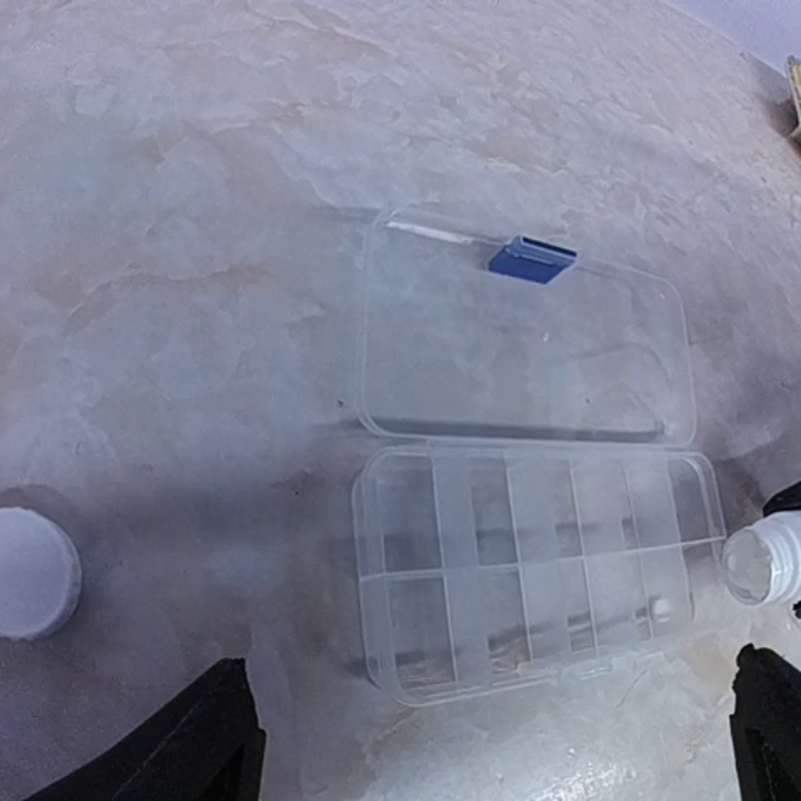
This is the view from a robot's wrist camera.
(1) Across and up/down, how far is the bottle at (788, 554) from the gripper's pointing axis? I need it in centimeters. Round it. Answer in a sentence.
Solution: The alignment correction needed for the bottle at (788, 554) in the tool frame is 9 centimeters right and 3 centimeters down.
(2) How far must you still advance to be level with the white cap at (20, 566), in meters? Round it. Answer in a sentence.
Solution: The gripper's remaining advance to be level with the white cap at (20, 566) is 0.01 meters.
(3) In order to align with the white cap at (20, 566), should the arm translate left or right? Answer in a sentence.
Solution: Measured against the claw, the white cap at (20, 566) lies left.
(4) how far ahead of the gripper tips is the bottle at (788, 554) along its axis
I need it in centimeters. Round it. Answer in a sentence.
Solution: Along the gripper's pointing direction, the bottle at (788, 554) lies ahead of the fingertips by 6 centimeters.
